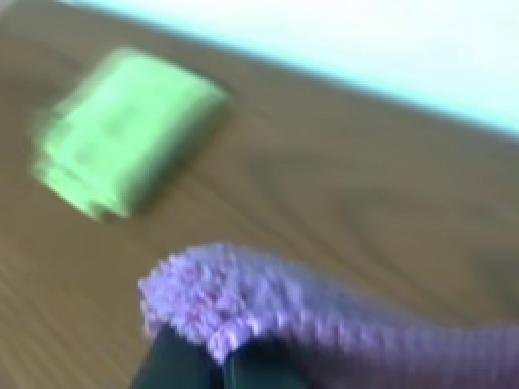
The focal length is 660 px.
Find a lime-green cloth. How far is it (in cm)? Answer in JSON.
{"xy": [135, 115], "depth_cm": 58.0}
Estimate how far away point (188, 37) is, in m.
0.700
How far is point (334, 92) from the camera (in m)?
0.571
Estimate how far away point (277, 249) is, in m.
0.483
